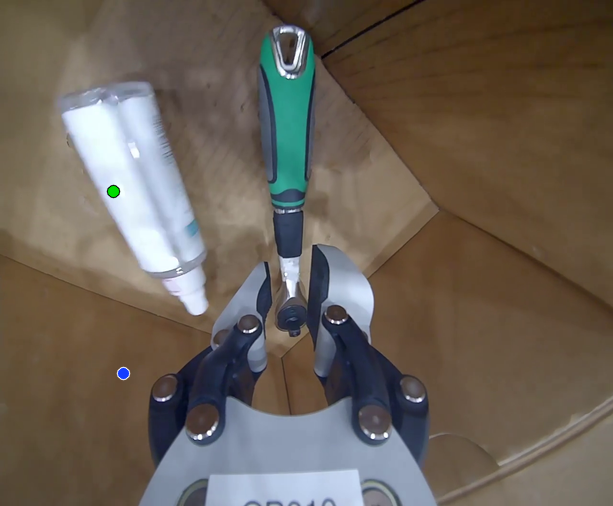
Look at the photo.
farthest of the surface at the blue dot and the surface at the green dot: the surface at the blue dot
